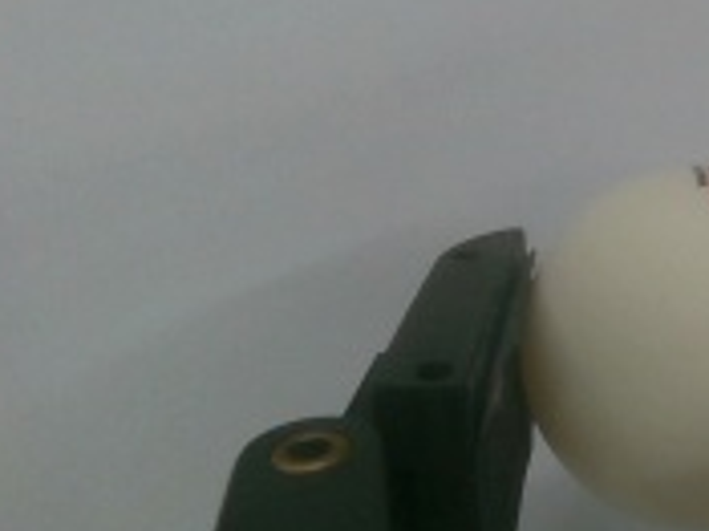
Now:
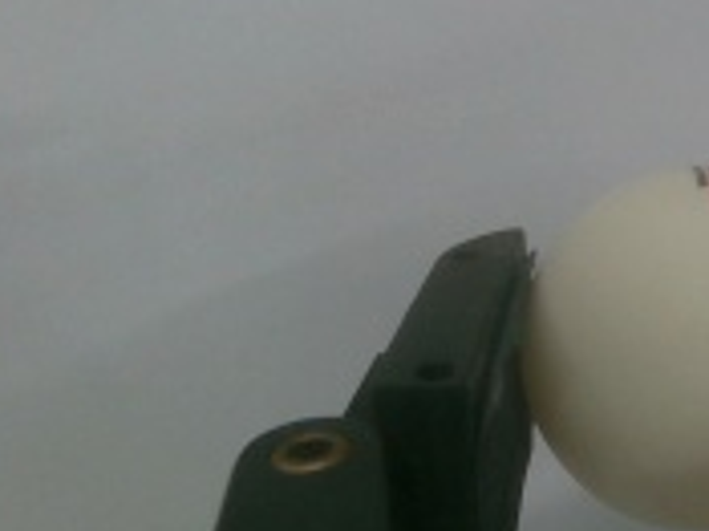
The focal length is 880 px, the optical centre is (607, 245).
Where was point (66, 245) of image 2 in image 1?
out of view
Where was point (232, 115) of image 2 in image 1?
[104, 140]
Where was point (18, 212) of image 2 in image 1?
out of view
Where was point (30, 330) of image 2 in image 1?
out of view
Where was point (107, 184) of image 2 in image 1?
out of view
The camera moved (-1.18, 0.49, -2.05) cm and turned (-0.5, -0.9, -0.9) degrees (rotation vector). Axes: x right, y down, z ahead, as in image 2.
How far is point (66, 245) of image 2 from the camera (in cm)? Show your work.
In image 1: out of view, so can't triangulate
Depth by eye ≈ 16.3 cm
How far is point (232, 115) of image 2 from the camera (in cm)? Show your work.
In image 1: (104, 140)
Lens distortion: small
Corrected for the turn = (104, 140) rotated by (0.5, 0.9, 0.9) degrees = (123, 125)
Parallax in x = 123 - 232 = -109 px
Pixels from centre = 123 - 607 = -484 px
Depth = (focal length * move right - pixels from centre * move ahead) / parallax = (880 * (-1.18) - (-484) * (-2.05)) / (-109) = (-1038.4 - 992.2) / (-109) = -2030.6 / (-109) = 18.6 cm
